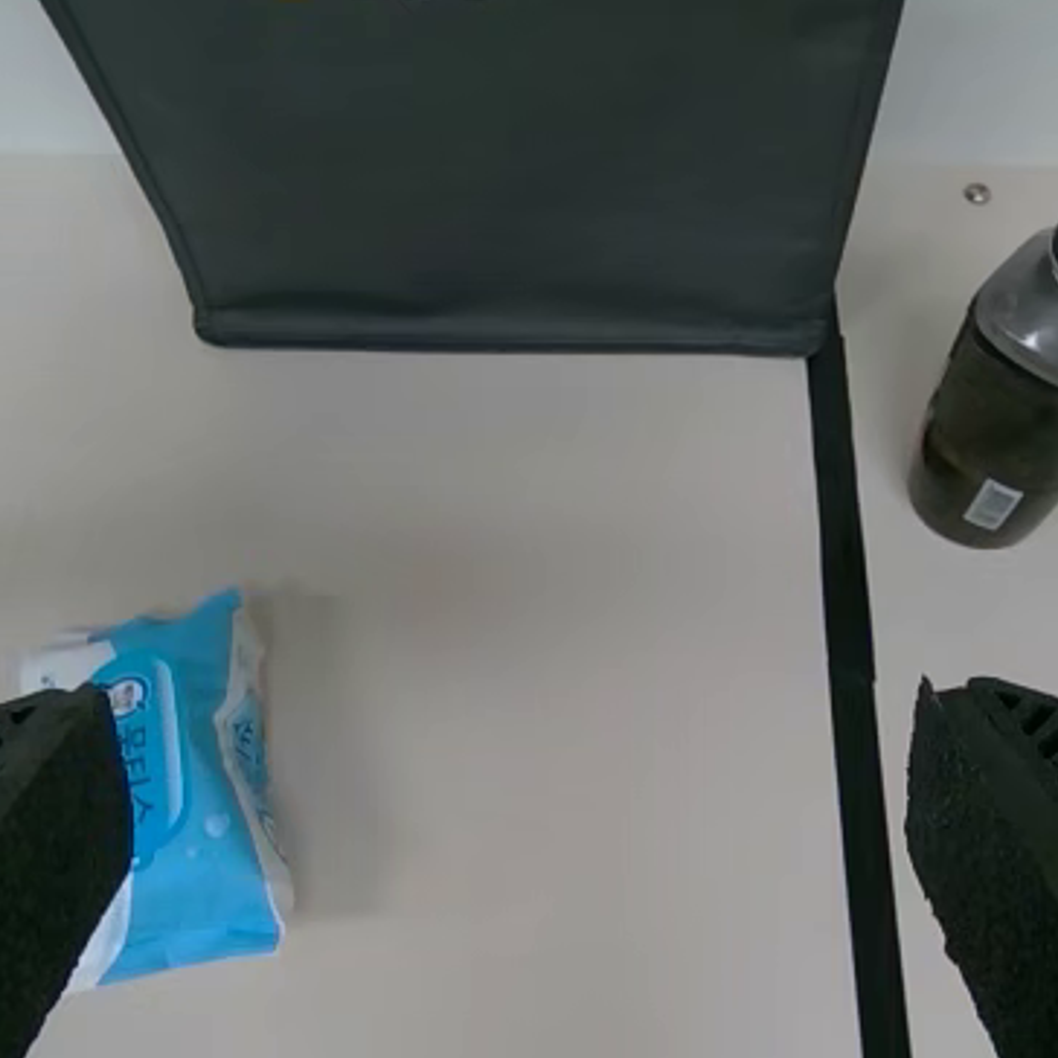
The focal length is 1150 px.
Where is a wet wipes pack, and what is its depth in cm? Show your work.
Pixel: (181, 678)
Edge pixels: (133, 621), (189, 963)
Apparent span = sqrt((189 - 133)**2 + (963 - 621)**2) = 347 px
Real span ~ 13.5 cm
Depth = focal length * real span / apparent span = 1150 * 13.5 / 347 = 44.7 cm
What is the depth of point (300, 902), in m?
0.430
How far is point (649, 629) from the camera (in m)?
0.481
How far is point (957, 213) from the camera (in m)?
0.586
